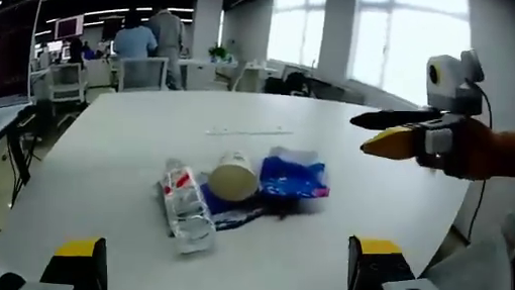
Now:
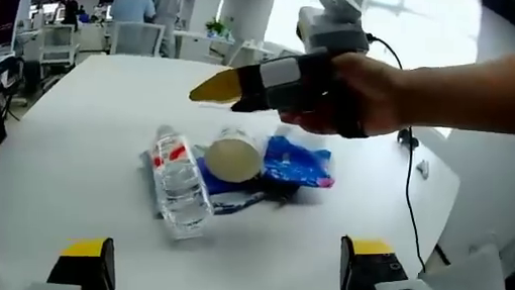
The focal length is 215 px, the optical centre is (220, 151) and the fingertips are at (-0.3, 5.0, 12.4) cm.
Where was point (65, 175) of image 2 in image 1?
[88, 206]
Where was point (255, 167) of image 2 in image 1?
[253, 186]
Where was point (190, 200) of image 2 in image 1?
[197, 219]
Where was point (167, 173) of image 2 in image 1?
[175, 198]
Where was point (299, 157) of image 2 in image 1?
[295, 172]
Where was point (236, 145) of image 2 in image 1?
[233, 169]
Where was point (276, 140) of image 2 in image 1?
[270, 161]
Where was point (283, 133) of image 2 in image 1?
[276, 154]
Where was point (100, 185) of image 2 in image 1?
[120, 212]
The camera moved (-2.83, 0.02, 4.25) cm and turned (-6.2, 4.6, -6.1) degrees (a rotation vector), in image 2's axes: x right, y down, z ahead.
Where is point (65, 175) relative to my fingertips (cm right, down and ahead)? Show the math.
Same point in image 1: (88, 206)
Lens distortion: too large to triangulate
Depth by eye: about 24.2 cm
Right of the camera: about -21.9 cm
Down from the camera: about 3.4 cm
Offset = (right, down, depth) - fingertips = (-21.9, 3.4, 24.2) - (-0.3, 5.0, 12.4) = (-21.6, -1.6, 11.8) cm
Would the fingertips close on that exact spot? no
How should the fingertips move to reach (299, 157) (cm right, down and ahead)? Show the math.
Same point in image 1: (295, 172)
Lens distortion: small
Corrected for the turn = (295, 172) rotated by (6.2, -4.6, 6.1) degrees = (274, 155)
Shift in x = 274 - 299 = -25 px
Pixels from centre = 274 - 220 = 54 px
Depth = (focal length * move right - pixels from centre * move ahead) / shift = (215 * (-2.83) - 54 * 4.25) / (-25) = (-608.45 - 229.5) / (-25) = -837.95 / (-25) = 33.5 cm
Right of the camera: about 12.8 cm
Down from the camera: about 1.0 cm
Offset = (right, down, depth) - fingertips = (12.8, 1.0, 33.5) - (-0.3, 5.0, 12.4) = (13.1, -4.0, 21.1) cm
Would the fingertips close on that exact spot? no
